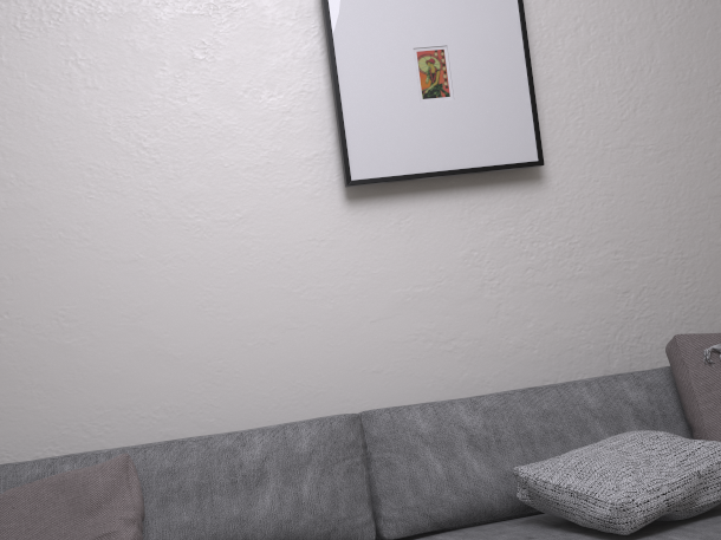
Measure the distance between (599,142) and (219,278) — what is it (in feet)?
3.89

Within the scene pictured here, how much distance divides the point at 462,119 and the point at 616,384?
0.85 metres

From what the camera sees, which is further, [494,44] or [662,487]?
[494,44]

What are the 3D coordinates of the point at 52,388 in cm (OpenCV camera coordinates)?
(-82, 31, 276)

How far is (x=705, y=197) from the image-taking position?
125 inches

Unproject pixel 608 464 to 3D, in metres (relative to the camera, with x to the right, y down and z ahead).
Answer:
(0.54, 0.43, 2.29)

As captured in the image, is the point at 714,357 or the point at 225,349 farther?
the point at 225,349

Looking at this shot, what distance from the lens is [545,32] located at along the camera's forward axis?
3.10m

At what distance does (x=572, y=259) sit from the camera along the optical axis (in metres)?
3.07

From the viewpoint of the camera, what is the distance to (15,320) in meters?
2.75

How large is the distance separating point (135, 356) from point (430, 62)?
3.78ft

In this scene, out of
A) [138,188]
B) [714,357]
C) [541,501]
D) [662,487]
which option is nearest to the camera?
[662,487]

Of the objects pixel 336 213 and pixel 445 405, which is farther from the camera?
pixel 336 213

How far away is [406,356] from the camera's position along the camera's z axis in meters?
2.95

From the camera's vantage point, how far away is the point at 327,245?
2932 mm

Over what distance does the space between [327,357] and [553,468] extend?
77 cm

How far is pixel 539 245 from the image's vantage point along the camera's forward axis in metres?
3.06

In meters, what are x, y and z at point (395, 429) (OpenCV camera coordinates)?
(0.09, 0.40, 2.61)

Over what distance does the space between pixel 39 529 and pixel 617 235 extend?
1.81 metres

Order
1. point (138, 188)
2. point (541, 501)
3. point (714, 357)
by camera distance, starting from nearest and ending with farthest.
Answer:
point (541, 501) → point (714, 357) → point (138, 188)

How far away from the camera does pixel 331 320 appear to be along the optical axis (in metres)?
2.92

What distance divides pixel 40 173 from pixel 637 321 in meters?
1.75

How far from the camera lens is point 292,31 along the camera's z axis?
295 centimetres
